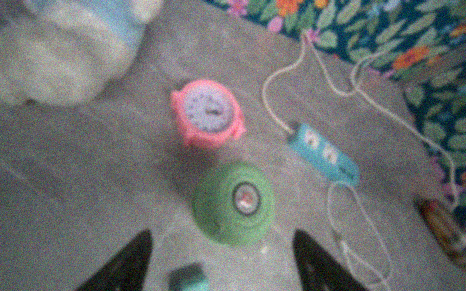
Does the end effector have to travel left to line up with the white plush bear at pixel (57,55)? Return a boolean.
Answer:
True
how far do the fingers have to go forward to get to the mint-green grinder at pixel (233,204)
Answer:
1.9 inches
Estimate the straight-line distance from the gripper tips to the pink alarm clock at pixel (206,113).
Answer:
7.8 inches
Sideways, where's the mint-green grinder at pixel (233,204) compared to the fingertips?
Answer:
0.3 inches right
